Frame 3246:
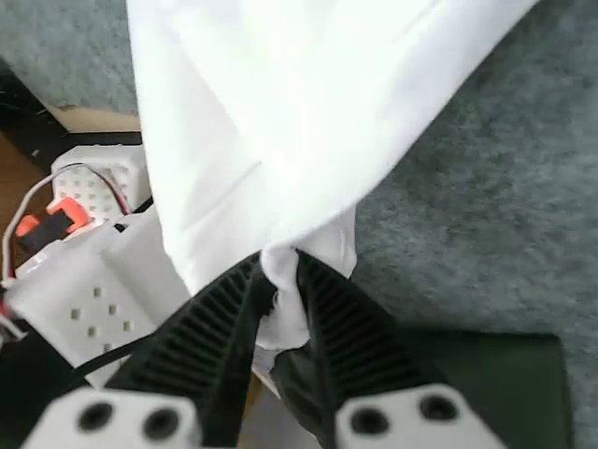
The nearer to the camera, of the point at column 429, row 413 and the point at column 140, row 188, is the point at column 429, row 413.
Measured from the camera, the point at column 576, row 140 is 14.2 centimetres away.
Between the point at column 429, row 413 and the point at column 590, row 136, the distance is 11.5 centimetres.
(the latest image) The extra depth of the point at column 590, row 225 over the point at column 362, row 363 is 6.8 centimetres.
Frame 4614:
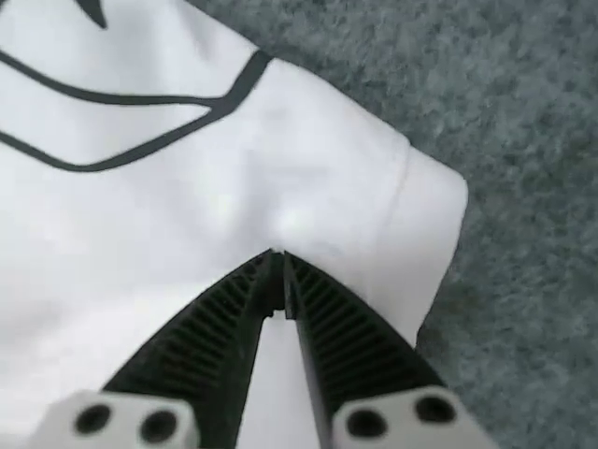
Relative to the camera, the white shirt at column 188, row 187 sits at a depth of 12.0 centimetres.
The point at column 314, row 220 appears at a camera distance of 12.0 centimetres.
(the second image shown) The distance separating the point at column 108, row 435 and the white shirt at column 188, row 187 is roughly 6.7 centimetres.
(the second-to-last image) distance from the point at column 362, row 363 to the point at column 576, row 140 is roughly 11.1 centimetres
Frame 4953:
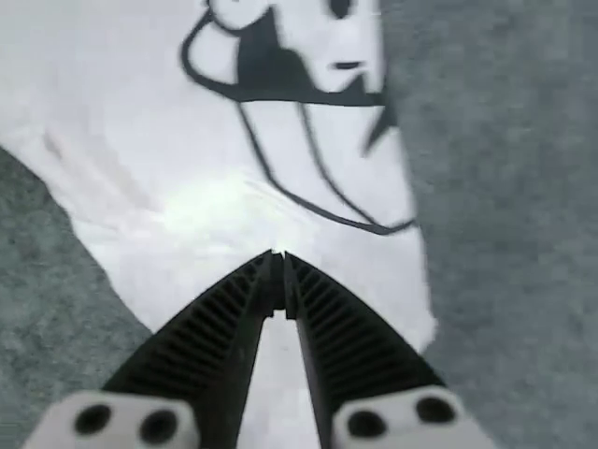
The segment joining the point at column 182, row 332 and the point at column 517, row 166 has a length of 13.9 centimetres.
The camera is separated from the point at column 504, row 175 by 16.6 centimetres.
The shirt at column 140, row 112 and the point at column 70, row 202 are 4.3 centimetres apart.
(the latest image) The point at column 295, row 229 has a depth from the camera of 16.6 centimetres.
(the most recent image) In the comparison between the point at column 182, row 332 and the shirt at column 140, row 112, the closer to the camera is the point at column 182, row 332.
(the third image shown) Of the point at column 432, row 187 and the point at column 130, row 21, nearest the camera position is the point at column 130, row 21.
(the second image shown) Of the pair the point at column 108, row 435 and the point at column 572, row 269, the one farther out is the point at column 572, row 269.
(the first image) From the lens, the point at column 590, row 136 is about 13.9 centimetres away.
